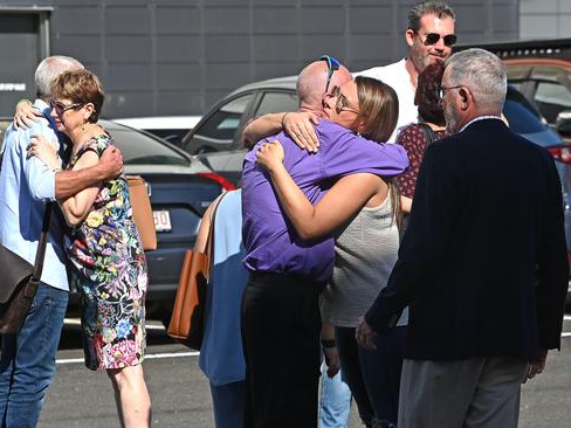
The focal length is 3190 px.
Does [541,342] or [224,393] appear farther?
[224,393]

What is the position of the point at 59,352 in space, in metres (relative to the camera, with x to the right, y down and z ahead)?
(-1.53, 0.94, 21.56)

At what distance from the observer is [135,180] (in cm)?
1362

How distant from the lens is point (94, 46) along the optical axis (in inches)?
1714

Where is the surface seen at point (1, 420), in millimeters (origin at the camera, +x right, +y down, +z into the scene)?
(-1160, 845, 13056)

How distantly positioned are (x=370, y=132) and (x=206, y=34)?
109 ft

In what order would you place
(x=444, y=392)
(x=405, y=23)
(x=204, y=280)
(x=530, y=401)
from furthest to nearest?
1. (x=405, y=23)
2. (x=530, y=401)
3. (x=204, y=280)
4. (x=444, y=392)

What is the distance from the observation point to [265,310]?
1093cm

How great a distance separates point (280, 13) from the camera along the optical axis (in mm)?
44938

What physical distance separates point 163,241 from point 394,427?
9.50 m

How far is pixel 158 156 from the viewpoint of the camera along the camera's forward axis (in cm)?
2255

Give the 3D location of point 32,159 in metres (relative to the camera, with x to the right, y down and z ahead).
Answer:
(-1.00, -0.22, 12.67)

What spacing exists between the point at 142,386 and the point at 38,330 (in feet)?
1.94

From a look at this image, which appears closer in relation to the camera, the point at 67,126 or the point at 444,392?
the point at 444,392

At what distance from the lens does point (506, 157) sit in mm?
9827

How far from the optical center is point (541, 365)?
10.2 metres

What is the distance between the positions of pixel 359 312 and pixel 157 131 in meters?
20.3

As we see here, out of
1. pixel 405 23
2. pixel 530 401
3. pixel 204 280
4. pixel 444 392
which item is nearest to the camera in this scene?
pixel 444 392

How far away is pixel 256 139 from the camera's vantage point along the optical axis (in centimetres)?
1188

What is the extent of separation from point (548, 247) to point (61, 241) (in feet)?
11.1

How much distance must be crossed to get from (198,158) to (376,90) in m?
13.3

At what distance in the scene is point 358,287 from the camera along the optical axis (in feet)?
37.5

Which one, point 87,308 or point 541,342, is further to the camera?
point 87,308
